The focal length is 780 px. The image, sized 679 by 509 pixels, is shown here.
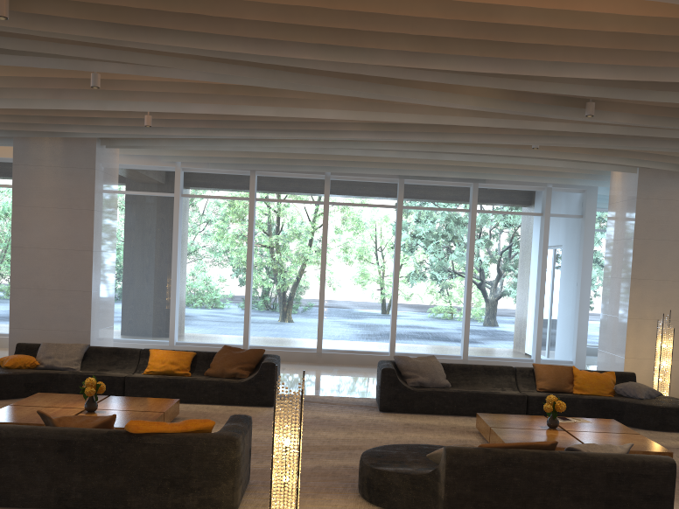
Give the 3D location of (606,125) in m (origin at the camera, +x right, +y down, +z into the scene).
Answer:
(3.04, -1.46, 8.91)

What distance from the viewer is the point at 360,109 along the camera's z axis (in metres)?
8.84

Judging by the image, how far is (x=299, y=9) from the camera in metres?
6.08

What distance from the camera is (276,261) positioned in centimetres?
1469

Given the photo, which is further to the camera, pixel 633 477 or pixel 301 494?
pixel 301 494

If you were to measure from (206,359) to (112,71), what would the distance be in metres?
4.37

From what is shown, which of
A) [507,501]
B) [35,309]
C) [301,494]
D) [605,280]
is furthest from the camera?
[605,280]

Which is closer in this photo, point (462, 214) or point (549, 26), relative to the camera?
point (549, 26)

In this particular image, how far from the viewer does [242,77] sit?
24.6ft

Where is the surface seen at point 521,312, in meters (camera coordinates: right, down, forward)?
(3.48, 1.11, 14.70)

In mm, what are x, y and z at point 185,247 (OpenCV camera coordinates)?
(-2899, -132, 14693)

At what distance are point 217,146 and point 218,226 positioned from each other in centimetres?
293

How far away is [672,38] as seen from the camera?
6.22 m

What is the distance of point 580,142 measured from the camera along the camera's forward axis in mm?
9707

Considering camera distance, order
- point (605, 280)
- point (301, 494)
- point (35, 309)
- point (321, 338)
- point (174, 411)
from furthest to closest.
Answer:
point (321, 338) > point (605, 280) > point (35, 309) > point (174, 411) > point (301, 494)

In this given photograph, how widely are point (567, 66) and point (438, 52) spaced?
3.64 ft

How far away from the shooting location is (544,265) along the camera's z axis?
14.5 metres

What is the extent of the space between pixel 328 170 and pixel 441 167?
2011mm

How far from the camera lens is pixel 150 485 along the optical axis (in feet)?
17.7

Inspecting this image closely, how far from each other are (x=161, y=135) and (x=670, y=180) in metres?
7.71

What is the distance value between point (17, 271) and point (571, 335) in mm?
9840

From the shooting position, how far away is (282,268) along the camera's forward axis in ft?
48.2
